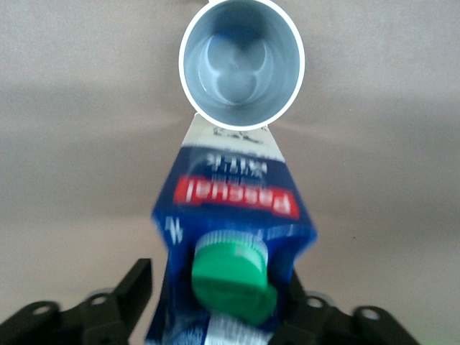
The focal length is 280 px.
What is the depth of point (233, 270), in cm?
10.2
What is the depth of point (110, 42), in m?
0.26
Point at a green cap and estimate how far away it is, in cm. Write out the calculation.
Position in the image: (231, 285)
Endpoints: (229, 314), (243, 232)
Apparent size = sqrt((243 - 229)^2 + (314 - 232)^2) = 83 px
True size: about 3.3 cm
Distance from the camera = focal length * true size / apparent size = 280 * 3.3 / 83 = 11.1 cm
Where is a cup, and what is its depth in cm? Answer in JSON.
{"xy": [241, 54], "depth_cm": 26.2}
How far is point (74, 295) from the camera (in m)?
0.36
